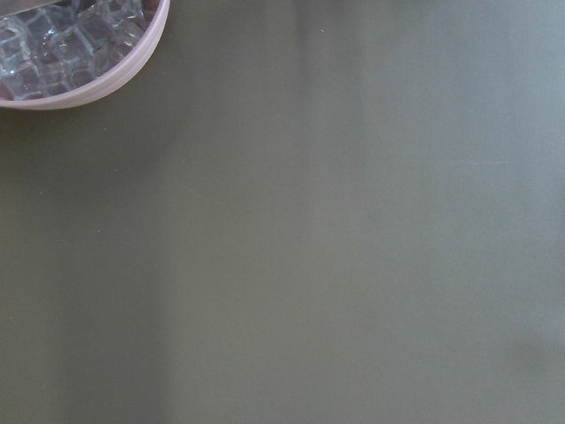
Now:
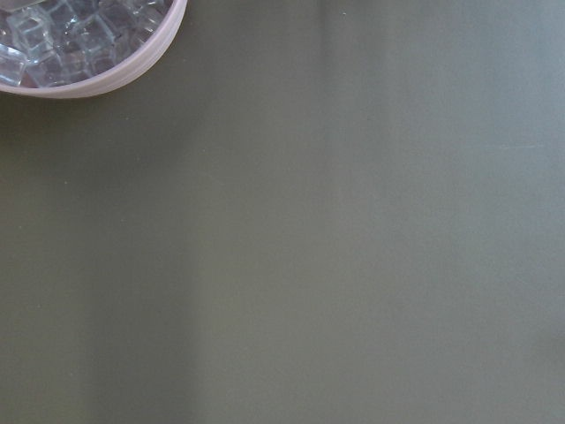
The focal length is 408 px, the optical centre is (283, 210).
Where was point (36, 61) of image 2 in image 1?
[13, 71]
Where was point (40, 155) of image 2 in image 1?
[14, 164]
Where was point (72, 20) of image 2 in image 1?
[50, 32]
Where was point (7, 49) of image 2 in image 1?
out of view
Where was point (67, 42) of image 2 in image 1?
[45, 54]
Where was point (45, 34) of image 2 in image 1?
[22, 44]
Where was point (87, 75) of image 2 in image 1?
[65, 87]
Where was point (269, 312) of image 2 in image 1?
[246, 323]
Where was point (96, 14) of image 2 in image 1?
[75, 26]
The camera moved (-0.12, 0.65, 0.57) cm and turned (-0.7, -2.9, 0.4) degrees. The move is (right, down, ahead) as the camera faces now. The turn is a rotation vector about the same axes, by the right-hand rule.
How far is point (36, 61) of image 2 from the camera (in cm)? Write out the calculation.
Same point in image 1: (13, 71)
Lens distortion: small
Corrected for the turn = (13, 71) rotated by (0.7, 2.9, -0.4) degrees = (40, 72)
Parallax in y = 72 − 61 = 11 px
Pixels from centre = 72 − 210 = -138 px
Depth = (focal length × move down − pixels from centre × move ahead) ÷ parallax = (408 × 0.65 − (-138) × 0.57) ÷ 11 = (265.2 − (-78.66)) ÷ 11 = 343.86 ÷ 11 = 31.3 cm
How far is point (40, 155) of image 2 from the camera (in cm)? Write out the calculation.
Same point in image 1: (14, 164)
Lens distortion: small
Corrected for the turn = (14, 164) rotated by (0.7, 2.9, -0.4) degrees = (42, 162)
Parallax in y = 162 − 155 = 7 px, too small to triangulate
Estimated depth ≈ 35.2 cm
